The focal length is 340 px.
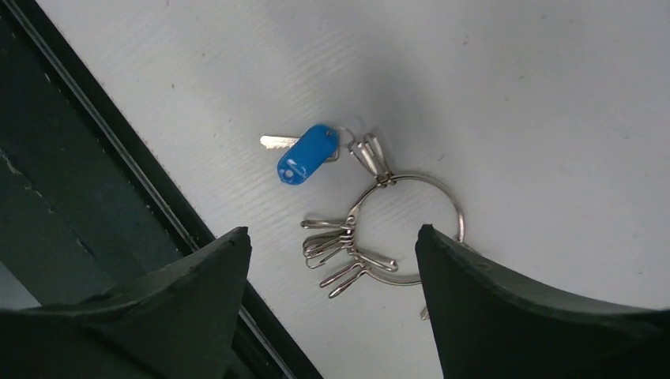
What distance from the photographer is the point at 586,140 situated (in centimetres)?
22.2

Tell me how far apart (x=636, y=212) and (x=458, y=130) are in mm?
139

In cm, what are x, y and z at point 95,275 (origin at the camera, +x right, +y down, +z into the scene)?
(-18.8, 6.5, 26.4)

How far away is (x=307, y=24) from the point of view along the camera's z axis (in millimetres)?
210

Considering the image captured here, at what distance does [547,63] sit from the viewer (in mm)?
211

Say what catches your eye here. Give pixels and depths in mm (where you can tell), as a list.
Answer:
- keyring [454,207]
- dark frame rail [95,197]: 248 mm

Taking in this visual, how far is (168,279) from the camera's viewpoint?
0.087 m

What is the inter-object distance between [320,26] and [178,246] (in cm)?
18.7

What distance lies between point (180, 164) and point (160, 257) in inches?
3.02

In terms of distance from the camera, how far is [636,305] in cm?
25.9

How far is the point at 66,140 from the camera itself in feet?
0.779

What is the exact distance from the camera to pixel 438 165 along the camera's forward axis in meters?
0.231

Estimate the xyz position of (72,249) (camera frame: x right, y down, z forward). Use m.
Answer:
(-0.202, 0.044, 0.259)

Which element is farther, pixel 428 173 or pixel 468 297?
pixel 428 173

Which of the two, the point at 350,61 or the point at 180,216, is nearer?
the point at 350,61

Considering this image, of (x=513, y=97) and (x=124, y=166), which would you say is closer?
(x=513, y=97)

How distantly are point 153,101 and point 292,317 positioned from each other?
0.611 feet

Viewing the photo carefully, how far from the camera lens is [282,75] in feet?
0.717
